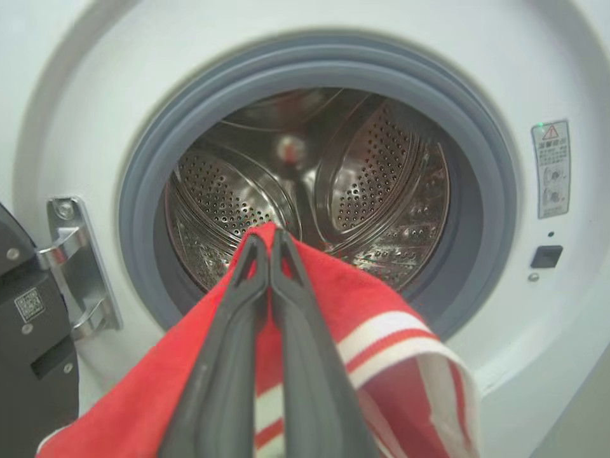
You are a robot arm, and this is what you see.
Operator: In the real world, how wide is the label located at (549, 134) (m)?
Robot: roughly 0.026 metres
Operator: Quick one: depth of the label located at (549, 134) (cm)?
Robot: roughly 22.3 centimetres
